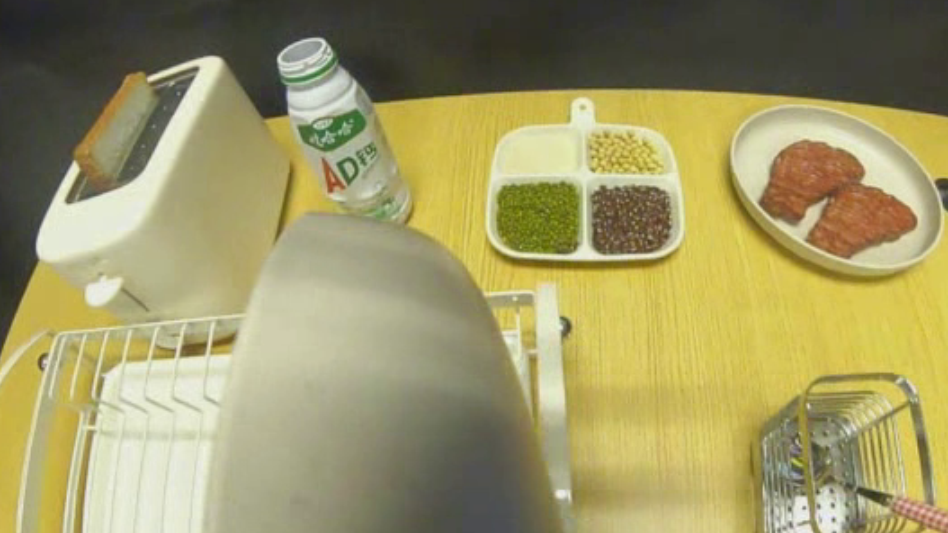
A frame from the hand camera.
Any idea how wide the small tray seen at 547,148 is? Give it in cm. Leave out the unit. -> 15.8
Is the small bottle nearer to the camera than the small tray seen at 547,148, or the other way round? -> small bottle
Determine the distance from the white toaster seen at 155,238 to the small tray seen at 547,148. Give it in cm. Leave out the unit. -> 32.9
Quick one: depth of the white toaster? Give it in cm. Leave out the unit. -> 30.3
